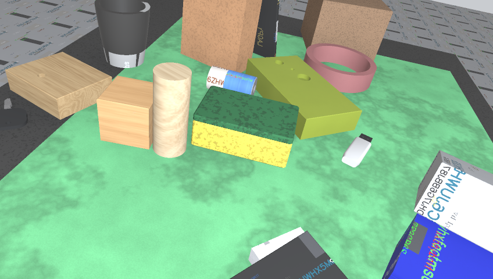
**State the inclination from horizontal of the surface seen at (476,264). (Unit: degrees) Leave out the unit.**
0

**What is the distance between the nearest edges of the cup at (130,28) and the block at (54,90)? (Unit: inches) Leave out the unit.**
1.6

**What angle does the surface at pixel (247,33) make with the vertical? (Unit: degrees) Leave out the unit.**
0

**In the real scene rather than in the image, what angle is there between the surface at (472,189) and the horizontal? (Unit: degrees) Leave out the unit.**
66

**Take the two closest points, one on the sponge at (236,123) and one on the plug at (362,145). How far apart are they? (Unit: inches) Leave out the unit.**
1.9

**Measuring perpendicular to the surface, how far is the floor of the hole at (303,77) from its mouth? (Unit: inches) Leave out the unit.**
0.2

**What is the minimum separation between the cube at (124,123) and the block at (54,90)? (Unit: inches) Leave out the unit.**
1.1

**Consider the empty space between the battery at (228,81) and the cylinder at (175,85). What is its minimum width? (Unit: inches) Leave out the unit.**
3.4

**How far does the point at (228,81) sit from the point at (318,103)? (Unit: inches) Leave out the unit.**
3.8

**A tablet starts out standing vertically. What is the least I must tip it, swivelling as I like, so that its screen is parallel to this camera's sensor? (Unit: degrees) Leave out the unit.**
37

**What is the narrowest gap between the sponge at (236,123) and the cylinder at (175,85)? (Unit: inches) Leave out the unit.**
0.2

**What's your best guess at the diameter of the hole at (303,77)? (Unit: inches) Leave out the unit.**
0.6

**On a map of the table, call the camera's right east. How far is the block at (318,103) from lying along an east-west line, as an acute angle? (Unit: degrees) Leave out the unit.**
64

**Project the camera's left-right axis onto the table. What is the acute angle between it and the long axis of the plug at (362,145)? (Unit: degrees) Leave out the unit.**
57

